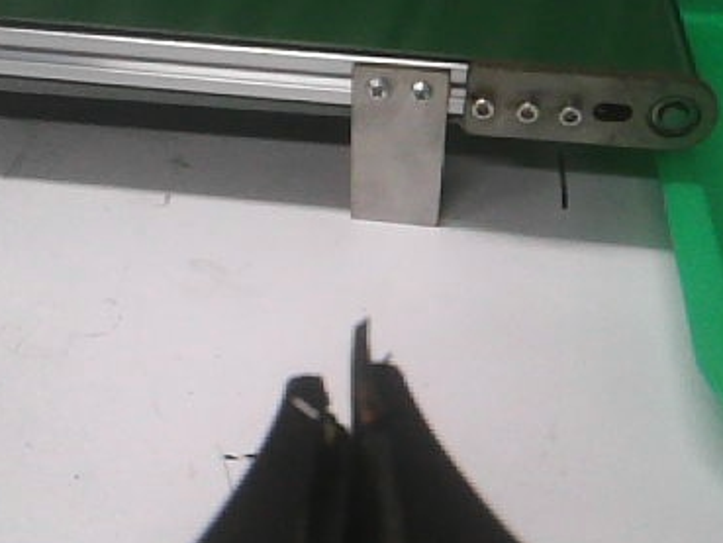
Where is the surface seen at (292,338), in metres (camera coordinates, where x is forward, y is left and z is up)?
(0.322, 0.023, -0.022)

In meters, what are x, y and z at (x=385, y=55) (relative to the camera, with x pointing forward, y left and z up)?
(0.325, -0.008, 0.073)

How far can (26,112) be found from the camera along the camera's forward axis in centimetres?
41.4

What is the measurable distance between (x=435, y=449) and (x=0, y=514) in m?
0.212

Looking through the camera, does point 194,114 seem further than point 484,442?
Yes

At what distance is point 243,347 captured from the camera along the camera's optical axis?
318 millimetres

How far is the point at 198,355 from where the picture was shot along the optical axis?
0.315 meters

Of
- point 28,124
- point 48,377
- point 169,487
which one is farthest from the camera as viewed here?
point 28,124

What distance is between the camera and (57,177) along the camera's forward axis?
38.1 centimetres

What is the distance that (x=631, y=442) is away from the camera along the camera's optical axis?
295 mm

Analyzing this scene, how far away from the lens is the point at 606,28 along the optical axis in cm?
34.1

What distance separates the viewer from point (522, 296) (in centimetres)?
33.9

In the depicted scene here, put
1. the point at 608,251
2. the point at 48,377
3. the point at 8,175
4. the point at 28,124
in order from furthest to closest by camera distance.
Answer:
the point at 28,124 > the point at 8,175 > the point at 608,251 > the point at 48,377

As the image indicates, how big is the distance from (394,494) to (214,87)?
26.8 centimetres

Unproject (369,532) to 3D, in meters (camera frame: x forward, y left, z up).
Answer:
(0.093, -0.001, -0.024)

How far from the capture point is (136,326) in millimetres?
324

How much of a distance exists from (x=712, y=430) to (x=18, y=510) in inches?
7.93

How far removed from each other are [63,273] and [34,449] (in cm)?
7.5

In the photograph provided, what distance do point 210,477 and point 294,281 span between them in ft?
0.275

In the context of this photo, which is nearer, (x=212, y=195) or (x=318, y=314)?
(x=318, y=314)

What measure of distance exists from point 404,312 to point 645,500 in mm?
96

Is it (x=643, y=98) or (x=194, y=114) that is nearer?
(x=643, y=98)

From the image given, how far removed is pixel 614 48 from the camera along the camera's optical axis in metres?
0.330
